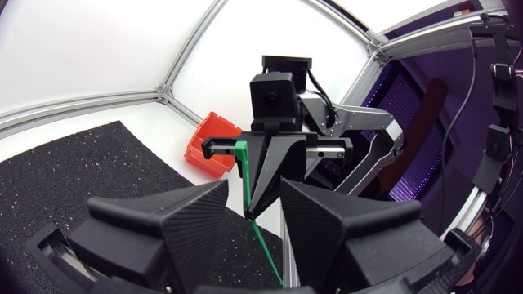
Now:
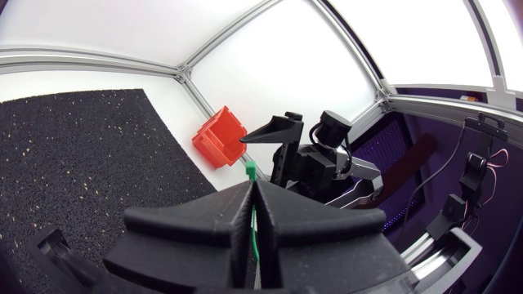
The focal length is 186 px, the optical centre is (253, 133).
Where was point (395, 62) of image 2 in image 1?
[373, 6]
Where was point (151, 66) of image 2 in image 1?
[126, 96]
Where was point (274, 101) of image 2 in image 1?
hidden
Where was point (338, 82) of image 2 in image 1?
[323, 48]
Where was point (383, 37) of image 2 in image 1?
out of view
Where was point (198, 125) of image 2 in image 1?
[188, 139]
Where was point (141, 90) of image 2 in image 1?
[118, 121]
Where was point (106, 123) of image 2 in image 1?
[83, 163]
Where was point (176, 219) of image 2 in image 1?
on the gripper
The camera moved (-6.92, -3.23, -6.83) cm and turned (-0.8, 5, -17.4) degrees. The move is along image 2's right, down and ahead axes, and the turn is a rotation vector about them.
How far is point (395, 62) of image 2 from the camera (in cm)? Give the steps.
Match in image 1: (373, 6)
Lens distortion: too large to triangulate
Depth ≈ 54.6 cm
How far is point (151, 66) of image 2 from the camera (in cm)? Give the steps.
Match in image 1: (126, 96)
Lens distortion: too large to triangulate
Depth ≈ 56.4 cm
